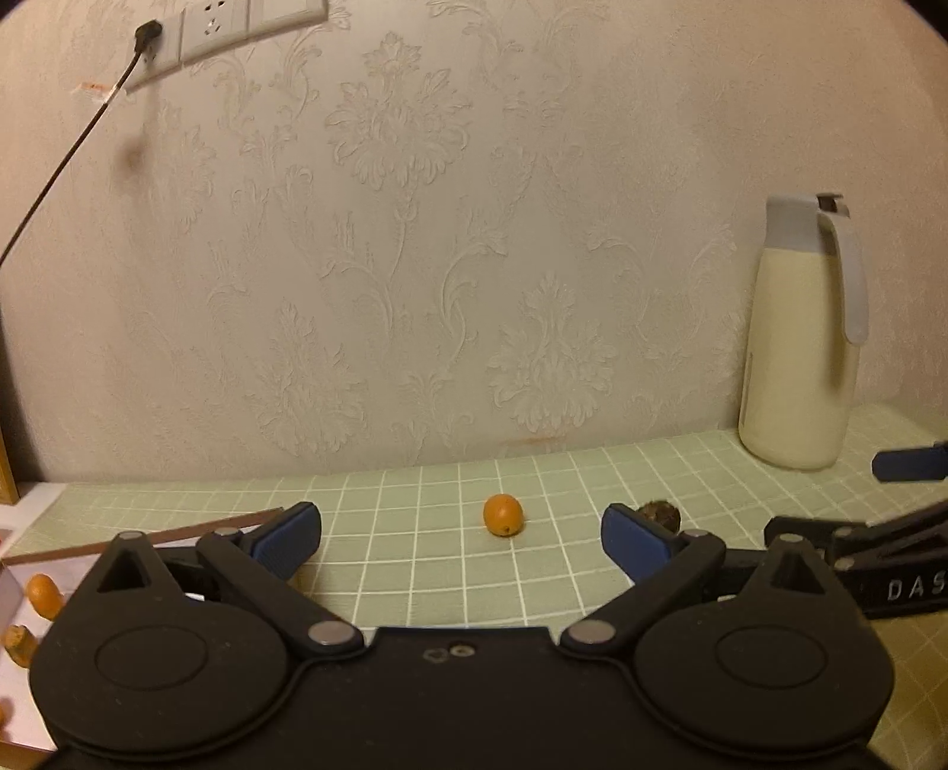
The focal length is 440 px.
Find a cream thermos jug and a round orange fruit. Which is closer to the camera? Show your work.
Cream thermos jug: at (811, 300), depth ≈ 29.9 cm
Round orange fruit: at (502, 509), depth ≈ 33.2 cm
Depths: 29.9 < 33.2
Closer to the camera: cream thermos jug
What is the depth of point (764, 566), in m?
0.072
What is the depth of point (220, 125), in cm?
33.9
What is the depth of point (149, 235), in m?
0.372
